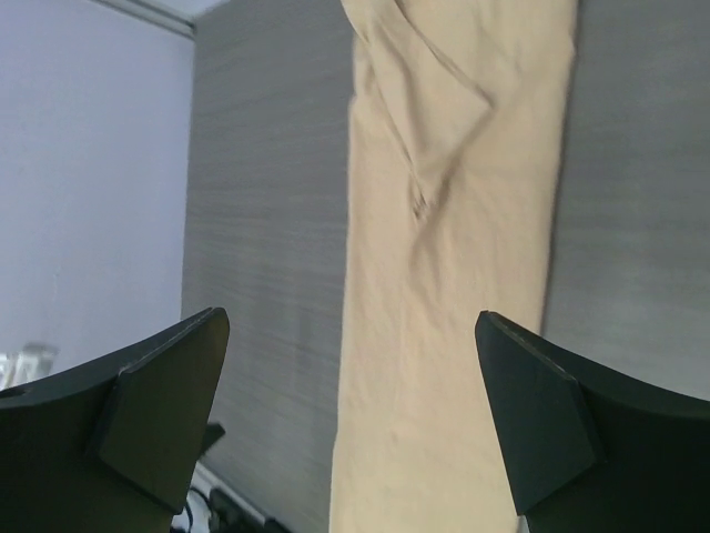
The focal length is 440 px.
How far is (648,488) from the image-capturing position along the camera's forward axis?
6.4cm

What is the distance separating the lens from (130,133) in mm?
710

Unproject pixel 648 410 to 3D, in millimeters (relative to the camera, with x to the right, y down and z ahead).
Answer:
(43, 21, 63)

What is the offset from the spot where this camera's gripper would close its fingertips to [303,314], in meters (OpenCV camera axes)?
(-0.060, 0.040, 0.368)

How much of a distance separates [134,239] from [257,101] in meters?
0.336

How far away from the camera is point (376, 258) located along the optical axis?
0.438 m

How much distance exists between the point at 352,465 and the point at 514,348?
1.314 ft

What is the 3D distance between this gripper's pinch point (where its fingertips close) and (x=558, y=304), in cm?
22.7

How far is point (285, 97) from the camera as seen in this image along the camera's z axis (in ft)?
1.782

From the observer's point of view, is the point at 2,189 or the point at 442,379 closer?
the point at 442,379

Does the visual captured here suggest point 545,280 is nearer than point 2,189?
Yes

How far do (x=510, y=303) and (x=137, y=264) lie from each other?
2.101ft

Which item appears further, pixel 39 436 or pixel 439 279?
pixel 439 279

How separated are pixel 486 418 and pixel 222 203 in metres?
0.474

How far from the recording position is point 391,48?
0.398 meters

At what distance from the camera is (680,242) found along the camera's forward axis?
0.268 meters

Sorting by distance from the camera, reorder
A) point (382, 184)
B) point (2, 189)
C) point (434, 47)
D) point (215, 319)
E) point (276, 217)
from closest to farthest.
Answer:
point (215, 319) < point (434, 47) < point (382, 184) < point (276, 217) < point (2, 189)

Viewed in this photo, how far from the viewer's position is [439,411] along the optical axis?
1.273 feet

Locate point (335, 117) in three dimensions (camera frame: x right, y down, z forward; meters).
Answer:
(-0.023, -0.165, 0.481)

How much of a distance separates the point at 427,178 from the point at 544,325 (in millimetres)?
149

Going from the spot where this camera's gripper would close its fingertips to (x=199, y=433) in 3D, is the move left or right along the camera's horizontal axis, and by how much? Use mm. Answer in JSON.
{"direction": "left", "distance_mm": 43}

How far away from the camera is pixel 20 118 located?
0.606 meters

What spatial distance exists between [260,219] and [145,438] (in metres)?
0.503

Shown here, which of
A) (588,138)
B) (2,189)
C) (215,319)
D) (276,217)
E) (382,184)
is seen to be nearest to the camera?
(215,319)

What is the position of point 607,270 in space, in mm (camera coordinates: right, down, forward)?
(172, 3, 296)

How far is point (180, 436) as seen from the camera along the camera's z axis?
111mm

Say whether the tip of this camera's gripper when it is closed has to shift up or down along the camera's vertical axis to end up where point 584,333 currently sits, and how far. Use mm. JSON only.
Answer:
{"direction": "down", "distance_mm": 30}
